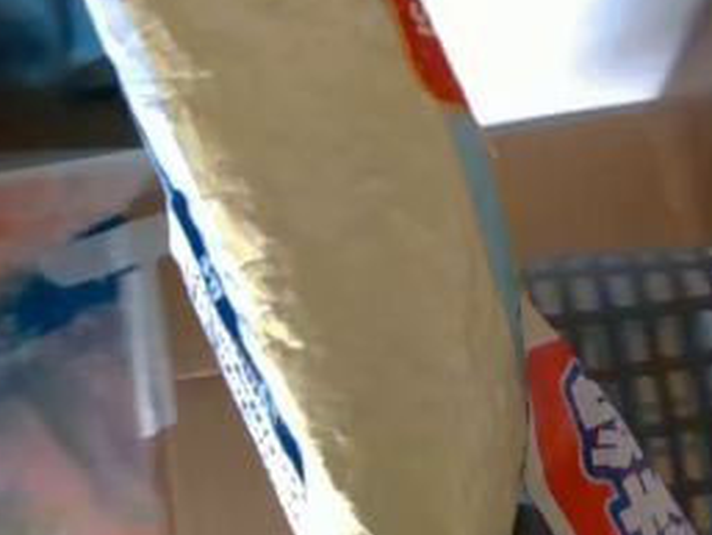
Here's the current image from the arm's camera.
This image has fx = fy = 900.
How far into the scene is the spot at x=702, y=525, counting from the camera?
[A] 28.3 centimeters
[B] 50.0 centimeters
[B]
What's the z-distance of the spot at x=236, y=31 from the camera?
[A] 13.1 centimeters
[B] 28.3 centimeters
[C] 19.2 centimeters
[D] 8.9 centimeters
[D]
quick check: the spot at x=342, y=378 or the spot at x=516, y=200 closer to cam?
[A] the spot at x=516, y=200
[B] the spot at x=342, y=378
[B]
